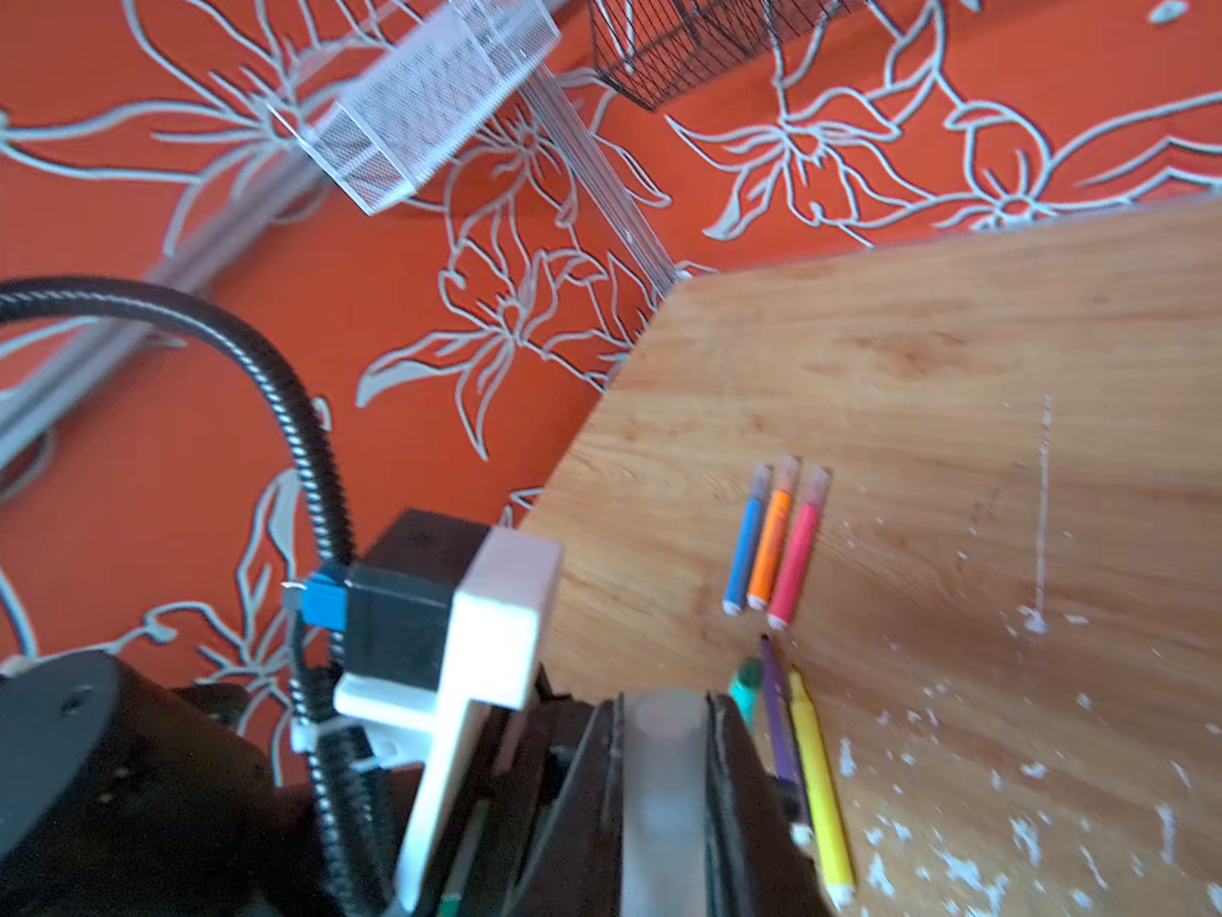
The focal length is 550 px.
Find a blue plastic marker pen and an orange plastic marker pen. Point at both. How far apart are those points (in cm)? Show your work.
Blue plastic marker pen: pixel (736, 592), depth ≈ 45.2 cm
Orange plastic marker pen: pixel (779, 504), depth ≈ 48.1 cm
Difference in the image plane ≈ 7.6 cm
Depth difference = 48.1 − 45.2 = 2.9 cm
Distance = √(difference in the image plane² + depth difference²) = √(7.6² + 2.9²) = 8.1 cm
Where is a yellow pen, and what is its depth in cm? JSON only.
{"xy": [806, 725], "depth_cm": 36.0}
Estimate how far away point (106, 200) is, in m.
0.476
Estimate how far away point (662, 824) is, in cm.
7.2
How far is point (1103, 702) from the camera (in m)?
0.293
